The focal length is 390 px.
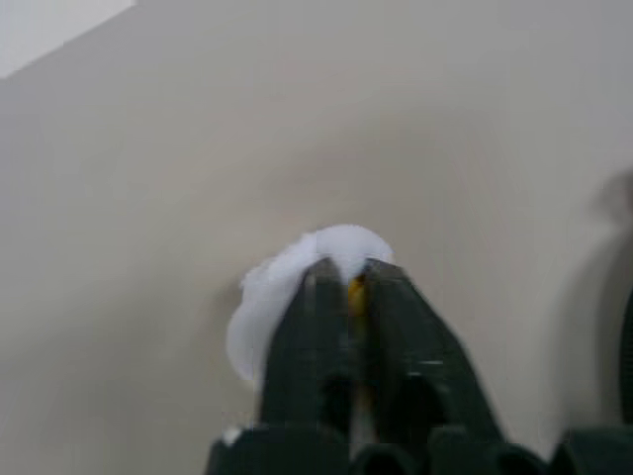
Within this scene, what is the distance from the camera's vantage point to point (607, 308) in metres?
0.10

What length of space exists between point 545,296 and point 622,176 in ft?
0.15

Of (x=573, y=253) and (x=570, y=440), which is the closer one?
(x=570, y=440)

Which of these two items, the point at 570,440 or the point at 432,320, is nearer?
the point at 570,440

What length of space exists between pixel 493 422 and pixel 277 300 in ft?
0.18

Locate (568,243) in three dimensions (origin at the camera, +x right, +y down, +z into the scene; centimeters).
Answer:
(7.3, 0.1, 11.2)

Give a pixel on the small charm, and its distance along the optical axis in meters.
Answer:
(267, 307), 0.097 meters

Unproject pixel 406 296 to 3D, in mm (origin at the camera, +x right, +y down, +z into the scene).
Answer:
(18, 11, 78)

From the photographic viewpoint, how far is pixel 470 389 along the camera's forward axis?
0.06 metres

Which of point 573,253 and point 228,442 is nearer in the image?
point 228,442

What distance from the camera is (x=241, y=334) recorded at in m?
0.10

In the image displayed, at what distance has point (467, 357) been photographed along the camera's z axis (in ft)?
0.23

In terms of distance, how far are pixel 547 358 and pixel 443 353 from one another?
0.05m

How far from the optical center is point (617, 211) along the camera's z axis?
112mm

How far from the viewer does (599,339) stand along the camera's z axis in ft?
0.32

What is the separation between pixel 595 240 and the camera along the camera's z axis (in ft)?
0.36

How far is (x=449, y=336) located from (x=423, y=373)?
11 mm

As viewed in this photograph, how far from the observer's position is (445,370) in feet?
0.21
